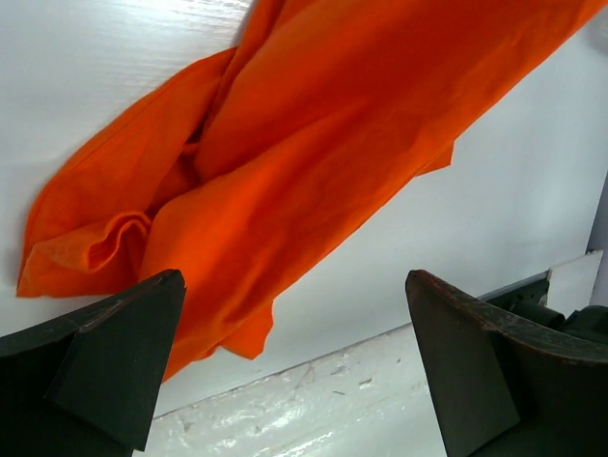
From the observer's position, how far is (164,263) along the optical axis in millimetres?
200

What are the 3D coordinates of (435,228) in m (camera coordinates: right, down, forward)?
(0.141, 0.000, 0.402)

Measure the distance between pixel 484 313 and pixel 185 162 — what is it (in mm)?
191

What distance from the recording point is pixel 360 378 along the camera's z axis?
0.399 m

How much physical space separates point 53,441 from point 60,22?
200 mm

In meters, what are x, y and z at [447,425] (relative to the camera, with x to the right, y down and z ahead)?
(0.042, 0.058, 0.109)

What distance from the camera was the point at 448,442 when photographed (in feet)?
0.355

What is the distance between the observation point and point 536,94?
0.439 meters

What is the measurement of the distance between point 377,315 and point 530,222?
28.5 centimetres

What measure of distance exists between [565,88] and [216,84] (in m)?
0.460

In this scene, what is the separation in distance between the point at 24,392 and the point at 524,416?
3.63 inches

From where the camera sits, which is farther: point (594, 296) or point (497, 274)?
point (594, 296)

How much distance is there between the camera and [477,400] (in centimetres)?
8.9

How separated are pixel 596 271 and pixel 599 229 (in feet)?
0.270

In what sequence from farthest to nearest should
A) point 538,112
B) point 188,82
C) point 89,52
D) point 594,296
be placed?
point 594,296 > point 538,112 > point 188,82 > point 89,52

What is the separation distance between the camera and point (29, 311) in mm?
217

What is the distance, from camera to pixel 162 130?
220 millimetres

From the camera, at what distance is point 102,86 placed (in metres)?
0.208

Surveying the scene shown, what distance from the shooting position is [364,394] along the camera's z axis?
0.410 metres

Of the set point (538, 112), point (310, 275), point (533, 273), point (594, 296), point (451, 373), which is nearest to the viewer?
point (451, 373)

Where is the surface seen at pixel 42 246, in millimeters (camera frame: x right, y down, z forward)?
(-137, 10, 198)

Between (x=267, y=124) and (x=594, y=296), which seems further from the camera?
(x=594, y=296)

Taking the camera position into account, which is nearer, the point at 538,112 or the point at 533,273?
the point at 538,112
